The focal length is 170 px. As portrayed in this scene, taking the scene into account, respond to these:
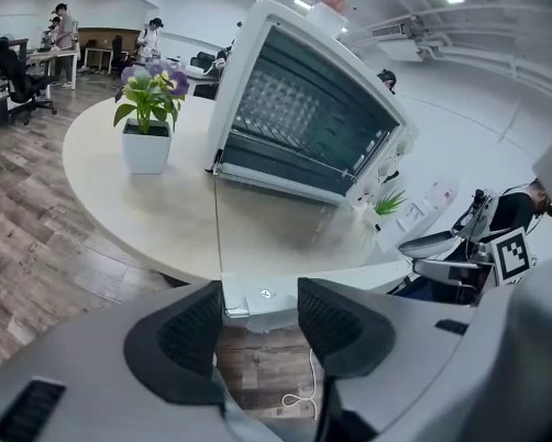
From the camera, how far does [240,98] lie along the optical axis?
0.587ft

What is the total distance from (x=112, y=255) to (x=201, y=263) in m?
0.970

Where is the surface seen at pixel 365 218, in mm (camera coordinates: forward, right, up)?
(438, 248, 4)

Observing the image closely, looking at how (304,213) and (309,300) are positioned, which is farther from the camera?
(304,213)

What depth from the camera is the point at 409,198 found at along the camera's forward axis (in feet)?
6.660

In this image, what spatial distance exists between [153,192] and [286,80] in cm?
42.7

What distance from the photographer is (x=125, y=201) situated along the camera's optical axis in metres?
0.157

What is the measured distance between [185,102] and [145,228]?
2.136 ft

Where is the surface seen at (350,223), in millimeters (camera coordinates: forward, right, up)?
(397, 183, -9)

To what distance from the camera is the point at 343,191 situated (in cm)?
39.8

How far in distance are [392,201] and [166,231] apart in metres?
0.494

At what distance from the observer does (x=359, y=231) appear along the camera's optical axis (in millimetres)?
391

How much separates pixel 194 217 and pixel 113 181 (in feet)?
0.420

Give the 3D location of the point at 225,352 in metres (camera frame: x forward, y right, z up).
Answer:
(0.673, -0.220, -0.635)

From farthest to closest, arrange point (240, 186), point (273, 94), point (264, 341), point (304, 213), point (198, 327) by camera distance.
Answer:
point (264, 341) > point (273, 94) > point (304, 213) > point (240, 186) > point (198, 327)

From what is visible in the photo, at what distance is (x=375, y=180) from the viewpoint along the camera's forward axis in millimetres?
374

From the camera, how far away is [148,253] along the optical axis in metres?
0.141

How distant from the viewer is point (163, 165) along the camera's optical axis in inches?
8.11

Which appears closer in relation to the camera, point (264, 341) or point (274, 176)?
point (274, 176)

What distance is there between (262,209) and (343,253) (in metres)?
0.168

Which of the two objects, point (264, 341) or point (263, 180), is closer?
point (263, 180)

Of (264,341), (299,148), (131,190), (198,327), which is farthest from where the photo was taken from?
(264,341)

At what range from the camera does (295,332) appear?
896 mm
